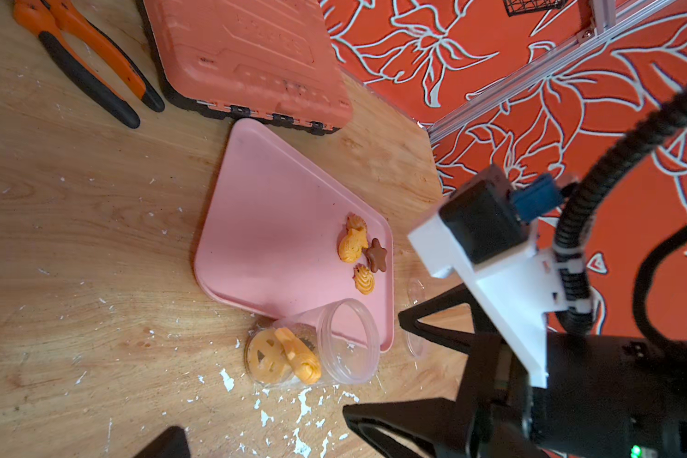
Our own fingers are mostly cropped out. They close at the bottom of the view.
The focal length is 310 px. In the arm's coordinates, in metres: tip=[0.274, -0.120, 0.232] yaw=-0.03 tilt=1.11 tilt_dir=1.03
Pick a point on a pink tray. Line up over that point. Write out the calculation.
Pink tray: at (268, 266)
Where the gripper would land: (136, 428)
Gap right in the image: about 0.096 m
Gap up in the image: about 0.157 m
Image right, in the arm's axes = (cos(yaw), sin(yaw)) = (cos(-0.03), sin(-0.03)) = (1.000, -0.030)
Image up, in the arm's axes = (-sin(yaw), cos(yaw)) = (0.030, 1.000)
Move = gap right * image right + gap up * image up = 0.096 * (1.000, -0.030) + 0.157 * (0.030, 1.000) = (0.101, 0.154) m
New position = tip + move = (0.274, -0.120) + (0.101, 0.154) = (0.375, 0.034) m
Distance to move = sqrt(0.101^2 + 0.154^2) = 0.184 m
Lined up before the move (within 0.02 m)? 0.184 >= 0.02, so no
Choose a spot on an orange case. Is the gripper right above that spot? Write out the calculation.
Orange case: at (246, 54)
Where the gripper would land: (136, 428)
Gap right in the image: about 0.008 m
Gap up in the image: about 0.349 m
Image right, in the arm's axes = (cos(yaw), sin(yaw)) = (cos(-0.03), sin(-0.03)) = (1.000, -0.030)
Image up, in the arm's axes = (-sin(yaw), cos(yaw)) = (0.030, 1.000)
Move = gap right * image right + gap up * image up = 0.008 * (1.000, -0.030) + 0.349 * (0.030, 1.000) = (0.018, 0.349) m
New position = tip + move = (0.274, -0.120) + (0.018, 0.349) = (0.292, 0.229) m
Distance to move = sqrt(0.018^2 + 0.349^2) = 0.349 m
Lined up (within 0.02 m)? 0.349 >= 0.02, so no
